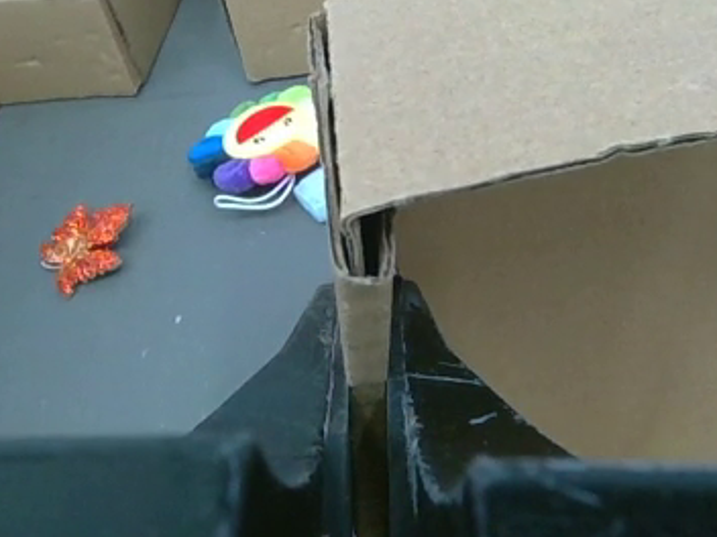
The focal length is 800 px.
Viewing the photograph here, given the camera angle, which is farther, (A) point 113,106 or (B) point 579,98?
(A) point 113,106

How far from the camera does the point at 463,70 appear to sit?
0.105 metres

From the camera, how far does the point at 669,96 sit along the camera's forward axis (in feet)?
0.314

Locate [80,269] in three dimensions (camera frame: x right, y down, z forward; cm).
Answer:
(-11.8, 0.0, 34.0)

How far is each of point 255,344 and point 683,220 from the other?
18.3 centimetres

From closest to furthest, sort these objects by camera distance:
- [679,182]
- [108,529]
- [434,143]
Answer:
[108,529]
[434,143]
[679,182]

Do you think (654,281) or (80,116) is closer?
(654,281)

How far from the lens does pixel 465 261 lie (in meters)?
0.163

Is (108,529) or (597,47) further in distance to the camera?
(597,47)

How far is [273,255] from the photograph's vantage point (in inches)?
13.13

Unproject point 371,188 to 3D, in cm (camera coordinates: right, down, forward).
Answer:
(0.2, -0.9, 9.2)

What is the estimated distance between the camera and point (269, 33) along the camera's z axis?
0.389 metres

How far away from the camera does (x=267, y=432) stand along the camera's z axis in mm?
82

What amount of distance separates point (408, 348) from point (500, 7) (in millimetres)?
53

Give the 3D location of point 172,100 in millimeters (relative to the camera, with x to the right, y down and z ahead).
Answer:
(-98, -89, 414)

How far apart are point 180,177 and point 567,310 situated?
24.3 cm

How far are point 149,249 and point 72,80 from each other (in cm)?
13.1

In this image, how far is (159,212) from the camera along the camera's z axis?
36.1 centimetres

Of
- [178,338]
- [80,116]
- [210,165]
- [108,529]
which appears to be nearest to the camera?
[108,529]

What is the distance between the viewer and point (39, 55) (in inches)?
16.06

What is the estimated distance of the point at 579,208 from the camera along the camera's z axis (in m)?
0.158

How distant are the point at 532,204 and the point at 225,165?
217 mm

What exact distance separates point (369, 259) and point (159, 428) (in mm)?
213
